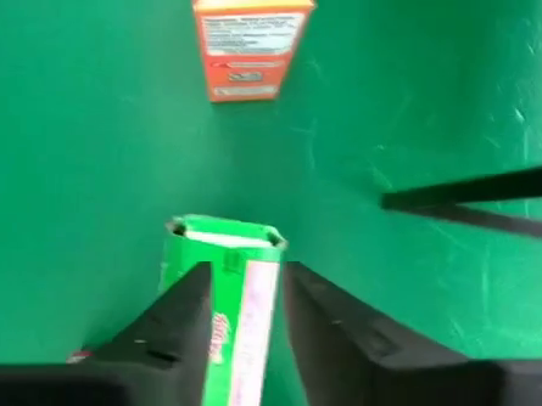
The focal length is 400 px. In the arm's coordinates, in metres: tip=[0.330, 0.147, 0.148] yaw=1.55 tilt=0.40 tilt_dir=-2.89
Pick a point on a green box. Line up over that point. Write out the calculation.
Green box: at (241, 247)
Where the gripper would land: (257, 276)
Gap right in the picture ≈ -0.004 m
Gap up in the picture ≈ 0.009 m
Picture right, in the arm's axes = (cos(yaw), sin(yaw)) = (cos(1.55), sin(1.55)) = (0.021, 1.000)
Picture up, in the arm's axes = (-sin(yaw), cos(yaw)) = (-1.000, 0.021)
Move = gap right × picture right + gap up × picture up = -0.004 × (0.021, 1.000) + 0.009 × (-1.000, 0.021) = (-0.009, -0.004) m
Goal = tip + move = (0.330, 0.147) + (-0.009, -0.004) = (0.321, 0.143) m
Length of the move = √((-0.009)² + (-0.004)²) = 0.010 m
Lined up already (within 0.02 m)? 0.010 < 0.02, so yes
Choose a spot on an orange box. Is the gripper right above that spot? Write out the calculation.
Orange box: at (250, 28)
Where the gripper would land: (257, 276)
Gap right in the picture ≈ -0.003 m
Gap up in the picture ≈ 0.092 m
Picture right, in the arm's axes = (cos(yaw), sin(yaw)) = (cos(1.55), sin(1.55)) = (0.021, 1.000)
Picture up, in the arm's axes = (-sin(yaw), cos(yaw)) = (-1.000, 0.021)
Move = gap right × picture right + gap up × picture up = -0.003 × (0.021, 1.000) + 0.092 × (-1.000, 0.021) = (-0.092, -0.001) m
Goal = tip + move = (0.330, 0.147) + (-0.092, -0.001) = (0.238, 0.146) m
Length of the move = √((-0.092)² + (-0.001)²) = 0.092 m
Lined up (within 0.02 m)? 0.092 ≥ 0.02, so no
